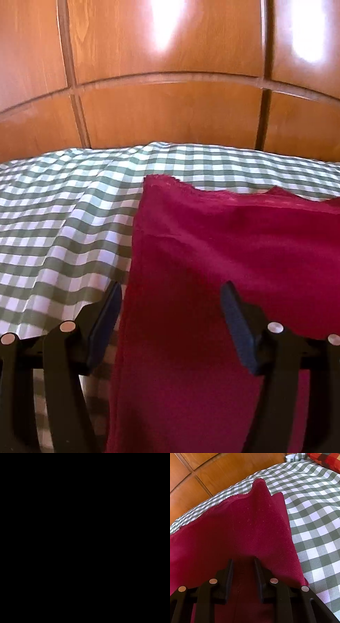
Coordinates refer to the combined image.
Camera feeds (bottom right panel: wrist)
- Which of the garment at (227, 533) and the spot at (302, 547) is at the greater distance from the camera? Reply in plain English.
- Checking the garment at (227, 533) against the spot at (302, 547), the farther from the camera turns out to be the garment at (227, 533).
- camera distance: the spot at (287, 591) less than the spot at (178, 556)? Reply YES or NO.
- YES
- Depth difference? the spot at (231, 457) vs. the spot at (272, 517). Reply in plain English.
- Along the optical axis, the spot at (231, 457) lies beyond the spot at (272, 517) by 18 centimeters.
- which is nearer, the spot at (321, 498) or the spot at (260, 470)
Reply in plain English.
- In the depth comparison of the spot at (321, 498) and the spot at (260, 470), the closer one is the spot at (321, 498).
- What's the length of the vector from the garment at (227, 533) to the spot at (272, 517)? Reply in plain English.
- Between the garment at (227, 533) and the spot at (272, 517), the distance is 7 centimeters.
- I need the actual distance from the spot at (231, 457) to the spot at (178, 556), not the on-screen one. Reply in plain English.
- The direct distance between the spot at (231, 457) and the spot at (178, 556) works out to 39 centimeters.
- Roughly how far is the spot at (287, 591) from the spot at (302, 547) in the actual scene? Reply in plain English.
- distance from the spot at (287, 591) to the spot at (302, 547) is roughly 7 centimeters
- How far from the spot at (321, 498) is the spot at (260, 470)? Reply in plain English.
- The estimated distance from the spot at (321, 498) to the spot at (260, 470) is 25 centimeters.
